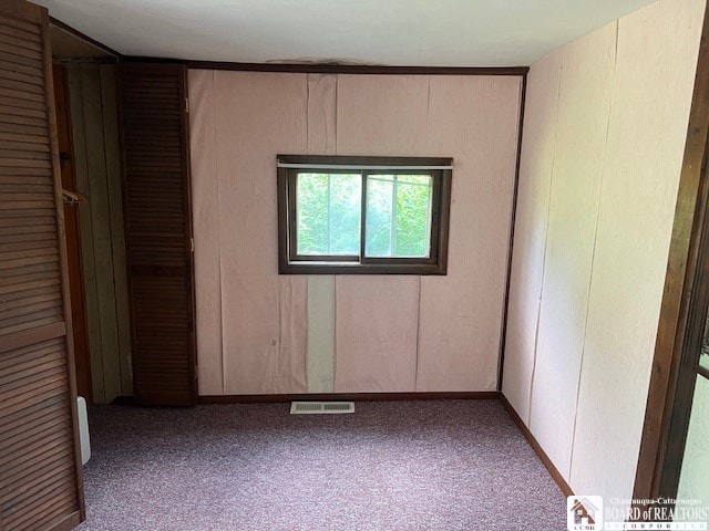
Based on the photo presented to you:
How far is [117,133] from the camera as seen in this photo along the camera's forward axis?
2600 millimetres

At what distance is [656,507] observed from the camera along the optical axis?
1.53 meters

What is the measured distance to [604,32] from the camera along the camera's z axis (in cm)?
186

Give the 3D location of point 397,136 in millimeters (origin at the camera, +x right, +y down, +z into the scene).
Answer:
(250, -755, 2695)

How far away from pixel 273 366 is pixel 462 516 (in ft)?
4.67

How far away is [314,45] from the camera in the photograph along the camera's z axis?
221cm

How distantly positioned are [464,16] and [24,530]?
2.52m

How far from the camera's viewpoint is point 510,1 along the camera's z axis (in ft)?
5.25

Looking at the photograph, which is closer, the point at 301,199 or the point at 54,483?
the point at 54,483

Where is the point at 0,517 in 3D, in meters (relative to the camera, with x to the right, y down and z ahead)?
(-1.22, 0.87, 1.58)

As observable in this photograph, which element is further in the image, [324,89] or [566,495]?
[324,89]

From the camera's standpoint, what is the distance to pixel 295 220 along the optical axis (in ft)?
9.14

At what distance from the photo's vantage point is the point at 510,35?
6.66 feet

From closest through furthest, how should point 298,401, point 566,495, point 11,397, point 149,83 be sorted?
1. point 11,397
2. point 566,495
3. point 149,83
4. point 298,401

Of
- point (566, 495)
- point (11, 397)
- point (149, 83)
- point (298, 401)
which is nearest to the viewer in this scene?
point (11, 397)

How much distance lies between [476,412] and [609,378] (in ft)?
3.90

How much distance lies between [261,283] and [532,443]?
1772 millimetres

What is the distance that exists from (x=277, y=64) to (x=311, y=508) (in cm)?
227

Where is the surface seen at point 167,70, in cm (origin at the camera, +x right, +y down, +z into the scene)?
(-101, -106, 249)

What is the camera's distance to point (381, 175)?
2.75 meters

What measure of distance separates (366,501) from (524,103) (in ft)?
7.49

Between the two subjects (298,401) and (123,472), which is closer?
(123,472)

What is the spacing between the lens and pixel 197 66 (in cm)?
256
